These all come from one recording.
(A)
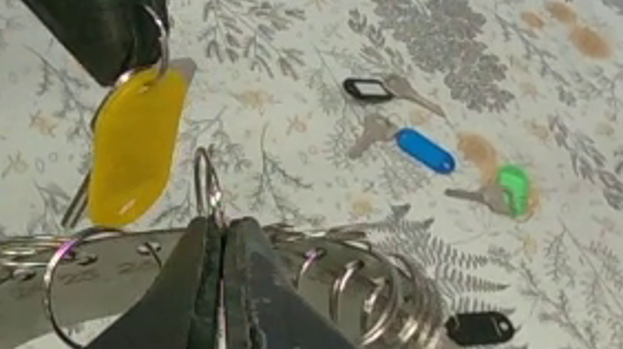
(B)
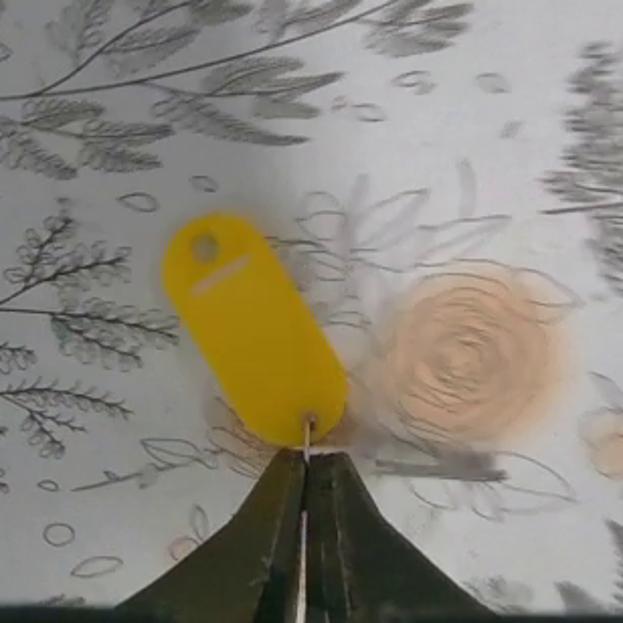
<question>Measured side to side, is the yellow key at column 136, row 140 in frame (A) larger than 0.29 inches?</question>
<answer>yes</answer>
